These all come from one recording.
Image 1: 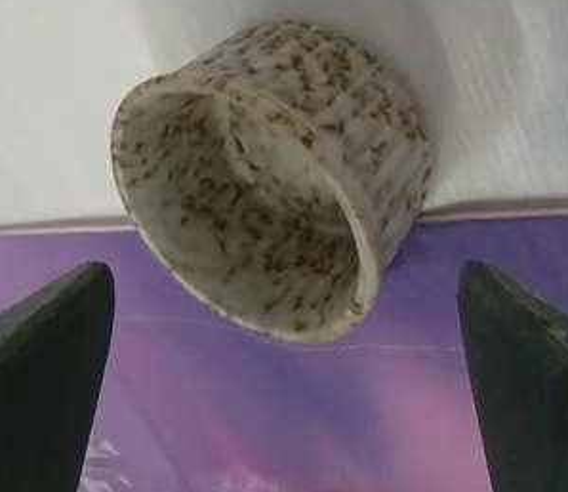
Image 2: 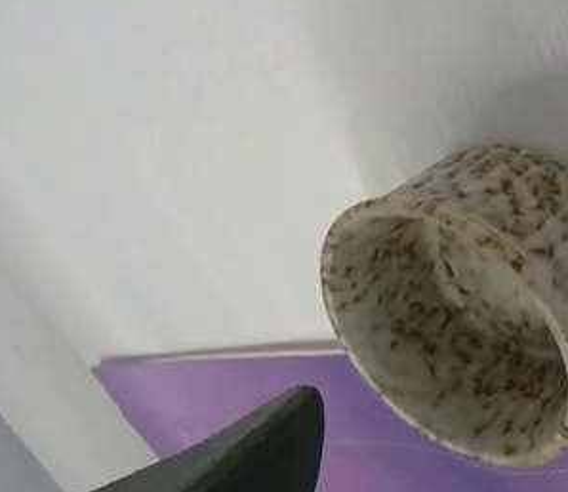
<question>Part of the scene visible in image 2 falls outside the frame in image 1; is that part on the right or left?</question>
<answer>left</answer>
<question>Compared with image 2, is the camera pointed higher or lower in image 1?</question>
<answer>lower</answer>
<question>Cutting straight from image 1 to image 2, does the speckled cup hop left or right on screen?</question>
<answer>right</answer>
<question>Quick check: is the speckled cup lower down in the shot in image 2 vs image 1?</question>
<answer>yes</answer>
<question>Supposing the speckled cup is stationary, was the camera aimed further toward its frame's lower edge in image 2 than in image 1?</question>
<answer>no</answer>
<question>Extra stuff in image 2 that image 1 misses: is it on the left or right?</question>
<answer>left</answer>
